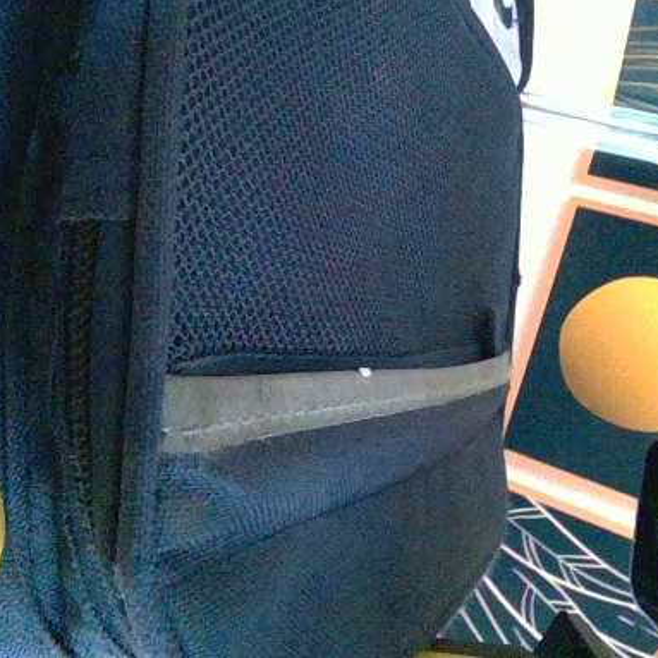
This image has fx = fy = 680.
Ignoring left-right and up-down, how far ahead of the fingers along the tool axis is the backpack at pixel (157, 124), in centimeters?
about 1.3 centimeters
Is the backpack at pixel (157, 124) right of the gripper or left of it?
left
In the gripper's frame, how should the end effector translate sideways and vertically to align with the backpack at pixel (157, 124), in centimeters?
left 2.2 centimeters, up 4.9 centimeters
